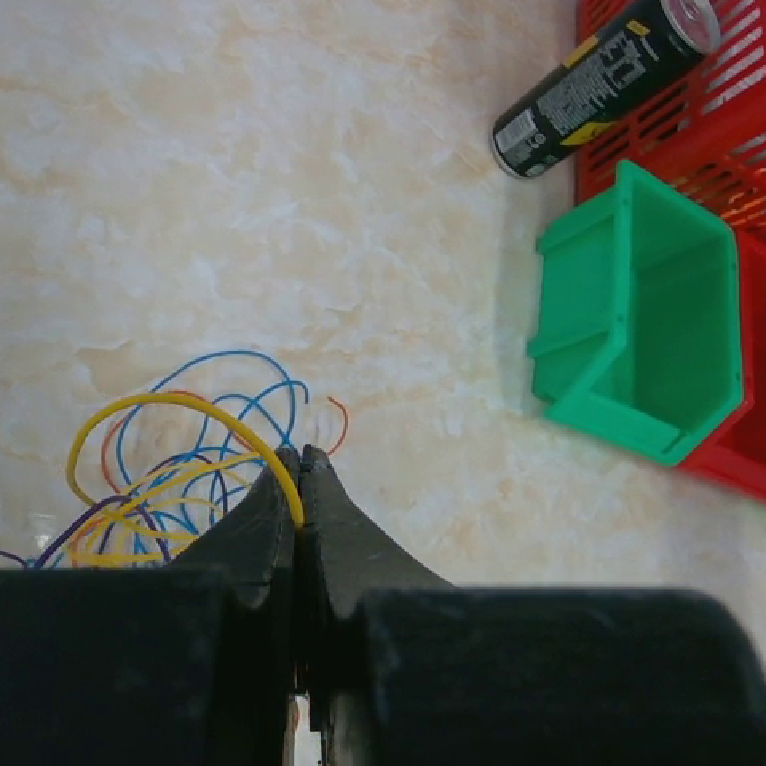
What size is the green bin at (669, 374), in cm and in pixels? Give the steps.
Real span ≈ 19.6 cm
Edges: (635, 166), (635, 450)
Apparent span = 450 - 166 = 284 px
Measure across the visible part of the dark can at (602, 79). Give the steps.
Real span ≈ 5.4 cm
Edges: (577, 48), (628, 112)
Apparent span = sqrt((628 - 577)^2 + (112 - 48)^2) = 82 px
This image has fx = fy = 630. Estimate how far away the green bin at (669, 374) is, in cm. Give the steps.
Depth = focal length * real span / apparent span = 630 * 19.6 / 284 = 43.5 cm
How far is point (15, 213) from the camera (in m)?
0.324
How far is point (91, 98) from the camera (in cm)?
35.7
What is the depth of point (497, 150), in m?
0.480
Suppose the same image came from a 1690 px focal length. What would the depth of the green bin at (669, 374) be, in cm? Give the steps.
Depth = focal length * real span / apparent span = 1690 * 19.6 / 284 = 116.6 cm
